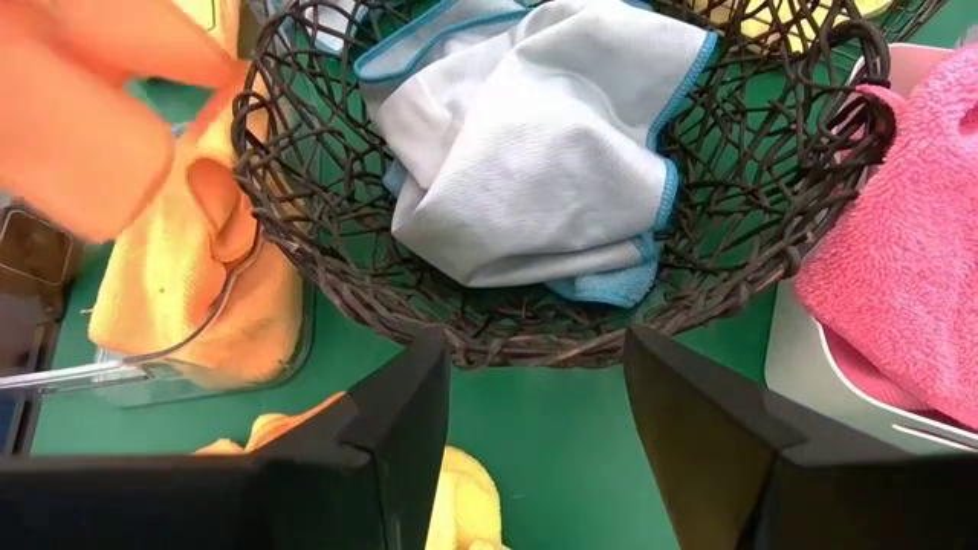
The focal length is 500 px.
### If the photo were flipped vertically, which side would the cloth at (888,277) be on, right or left?
right

### Does a rightward nudge carry the orange towel at (185,243) away from the centre or toward the centre of the image?
toward the centre

